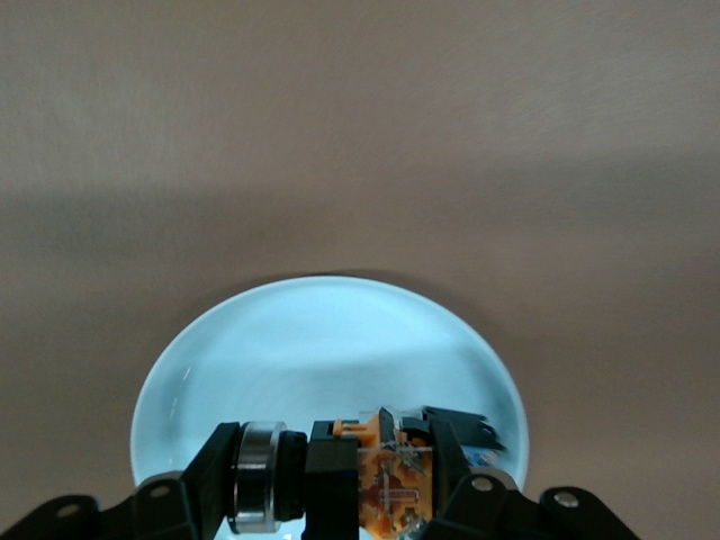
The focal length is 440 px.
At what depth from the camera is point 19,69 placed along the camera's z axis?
6.97 inches

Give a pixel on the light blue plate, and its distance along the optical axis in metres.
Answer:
(326, 338), 0.205 metres

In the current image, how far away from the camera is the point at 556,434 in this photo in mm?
225

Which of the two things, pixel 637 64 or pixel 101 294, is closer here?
pixel 637 64

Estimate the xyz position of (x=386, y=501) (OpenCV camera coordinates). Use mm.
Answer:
(7, 72, 139)

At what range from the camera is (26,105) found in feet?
0.59

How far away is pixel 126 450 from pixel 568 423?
22.8cm

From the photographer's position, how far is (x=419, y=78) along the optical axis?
0.592 feet

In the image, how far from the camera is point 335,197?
0.19 metres

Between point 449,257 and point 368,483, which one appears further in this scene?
point 449,257

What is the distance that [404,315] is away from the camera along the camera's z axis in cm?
20.1

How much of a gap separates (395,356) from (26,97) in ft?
0.64

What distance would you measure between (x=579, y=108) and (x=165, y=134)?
0.18 metres

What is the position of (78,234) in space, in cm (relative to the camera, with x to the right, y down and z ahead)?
(-12.8, -1.8, 19.4)

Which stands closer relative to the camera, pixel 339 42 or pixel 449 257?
pixel 339 42

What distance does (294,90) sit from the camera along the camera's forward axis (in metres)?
0.18

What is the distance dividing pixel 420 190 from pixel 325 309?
0.07 m

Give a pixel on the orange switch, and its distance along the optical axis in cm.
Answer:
[393, 491], 13.9 cm

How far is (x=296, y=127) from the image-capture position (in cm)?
18.5
